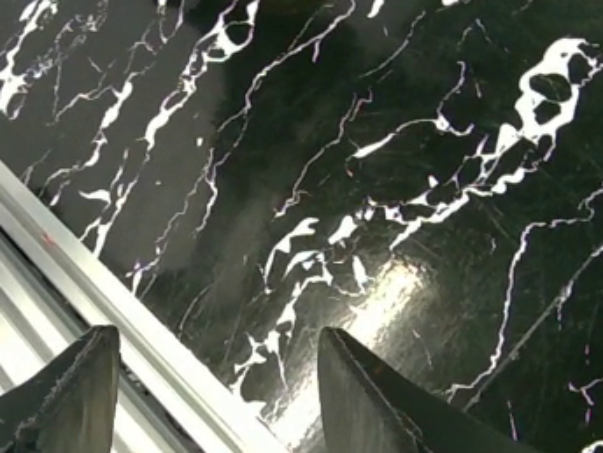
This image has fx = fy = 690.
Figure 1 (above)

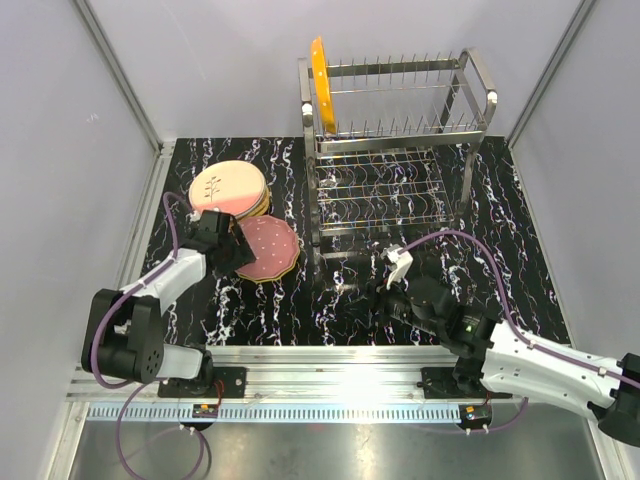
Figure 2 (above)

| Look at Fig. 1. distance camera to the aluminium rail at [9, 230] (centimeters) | 39.1 |
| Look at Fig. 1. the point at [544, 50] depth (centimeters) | 29.0 |
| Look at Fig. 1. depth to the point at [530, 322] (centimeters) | 26.4 |
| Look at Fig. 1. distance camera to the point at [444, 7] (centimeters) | 31.3 |
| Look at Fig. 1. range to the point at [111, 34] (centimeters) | 39.4 |
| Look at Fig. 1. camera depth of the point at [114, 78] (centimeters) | 38.4 |
